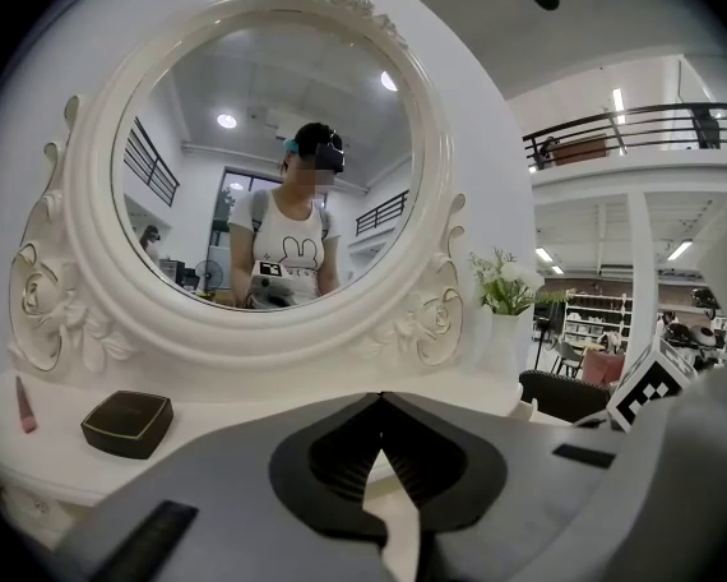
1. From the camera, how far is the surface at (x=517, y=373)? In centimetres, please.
30.5 centimetres
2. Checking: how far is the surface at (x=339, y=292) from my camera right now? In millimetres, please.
217 millimetres
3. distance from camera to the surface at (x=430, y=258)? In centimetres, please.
27.1 centimetres
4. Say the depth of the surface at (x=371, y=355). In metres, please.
0.243 metres
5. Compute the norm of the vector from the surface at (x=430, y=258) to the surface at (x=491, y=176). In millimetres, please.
404 millimetres
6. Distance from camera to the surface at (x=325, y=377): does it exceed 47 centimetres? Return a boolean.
False
